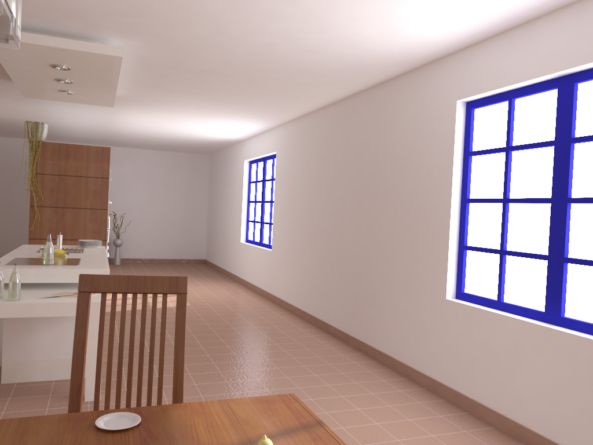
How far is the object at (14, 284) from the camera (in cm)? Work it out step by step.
Edge pixels: (15, 263), (13, 300)
Actual size ≈ 23.5 cm
Size in the image = √((15 − 13)² + (300 − 263)²) = 37 px
Focal length ≈ 510 px
Distance = focal length × actual size ÷ size in the image = 510 × 23.5 ÷ 37 = 323.9 cm
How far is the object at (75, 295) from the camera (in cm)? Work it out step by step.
Edge pixels: (48, 296), (97, 294)
Actual size ≈ 33.3 cm
Size in the image = √((97 − 48)² + (296 − 294)²) = 49 px
Distance = focal length × actual size ÷ size in the image = 510 × 33.3 ÷ 49 = 346.6 cm
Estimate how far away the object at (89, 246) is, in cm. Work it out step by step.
Edge pixels: (79, 246), (102, 245)
Actual size ≈ 24.8 cm
Size in the image = √((102 − 79)² + (246 − 245)²) = 23 px
Distance = focal length × actual size ÷ size in the image = 510 × 24.8 ÷ 23 = 549.9 cm
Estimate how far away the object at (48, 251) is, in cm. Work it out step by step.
Edge pixels: (48, 233), (48, 265)
Actual size ≈ 23.6 cm
Size in the image = 265 − 233 = 32 px
Distance = focal length × actual size ÷ size in the image = 510 × 23.6 ÷ 32 = 376.1 cm
